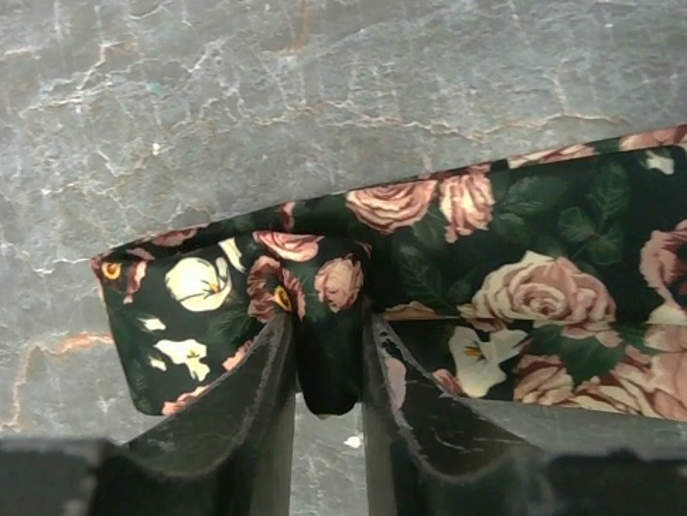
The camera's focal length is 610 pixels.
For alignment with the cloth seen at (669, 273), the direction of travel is right.
